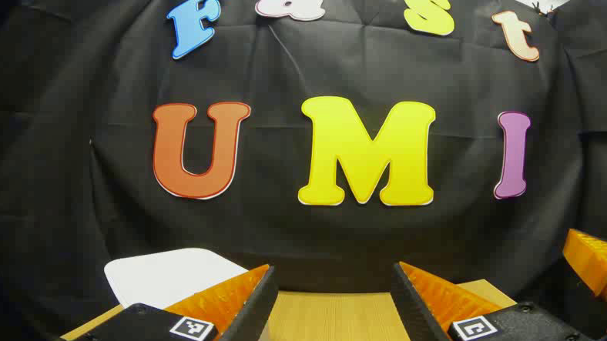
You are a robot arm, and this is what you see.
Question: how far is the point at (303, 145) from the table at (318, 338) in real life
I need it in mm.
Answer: About 512 mm

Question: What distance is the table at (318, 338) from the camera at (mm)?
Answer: About 427 mm

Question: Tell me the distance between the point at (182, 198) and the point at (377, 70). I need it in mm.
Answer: About 640 mm

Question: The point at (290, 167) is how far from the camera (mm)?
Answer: About 586 mm

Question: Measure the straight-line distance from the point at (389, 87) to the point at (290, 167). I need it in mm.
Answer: About 339 mm

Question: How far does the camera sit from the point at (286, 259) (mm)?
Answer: About 593 mm

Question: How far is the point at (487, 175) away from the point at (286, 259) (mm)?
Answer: About 589 mm

